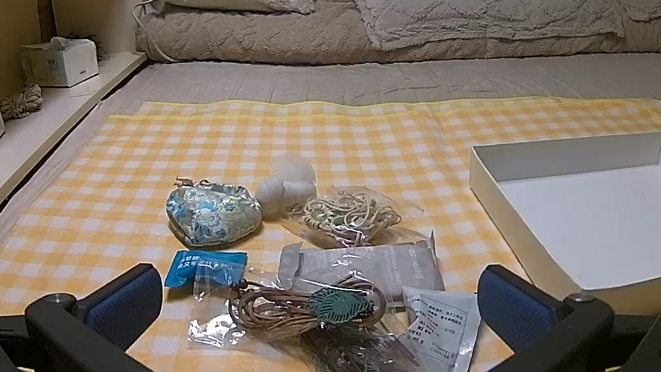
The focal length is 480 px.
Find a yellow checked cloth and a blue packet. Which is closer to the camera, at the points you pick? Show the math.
Yellow checked cloth: at (101, 220), depth ≈ 47.7 cm
Blue packet: at (223, 266), depth ≈ 40.0 cm
Depths: 40.0 < 47.7
Answer: blue packet
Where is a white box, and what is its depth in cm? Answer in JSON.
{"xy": [62, 63], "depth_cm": 82.6}
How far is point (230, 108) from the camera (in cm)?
78.8
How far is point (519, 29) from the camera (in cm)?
106.6
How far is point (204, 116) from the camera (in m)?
0.760
